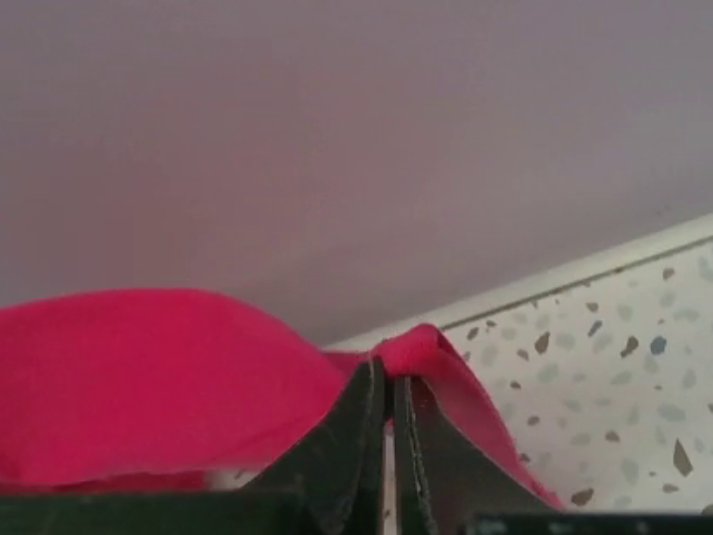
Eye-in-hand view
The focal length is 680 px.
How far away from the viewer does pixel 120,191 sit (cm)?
49.4
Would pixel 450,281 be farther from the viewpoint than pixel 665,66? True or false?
True
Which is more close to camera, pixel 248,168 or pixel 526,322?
pixel 248,168
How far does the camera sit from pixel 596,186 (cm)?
53.1
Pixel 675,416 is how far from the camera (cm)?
49.7
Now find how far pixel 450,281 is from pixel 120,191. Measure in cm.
29.7
